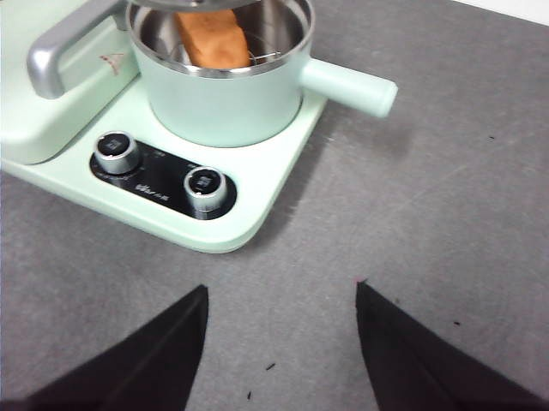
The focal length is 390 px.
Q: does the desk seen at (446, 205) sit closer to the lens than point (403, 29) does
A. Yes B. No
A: A. Yes
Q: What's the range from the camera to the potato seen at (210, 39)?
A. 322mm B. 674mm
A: A. 322mm
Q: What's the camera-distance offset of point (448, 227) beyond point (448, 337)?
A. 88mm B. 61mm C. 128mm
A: B. 61mm
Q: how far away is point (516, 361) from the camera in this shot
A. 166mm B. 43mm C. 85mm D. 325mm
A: D. 325mm
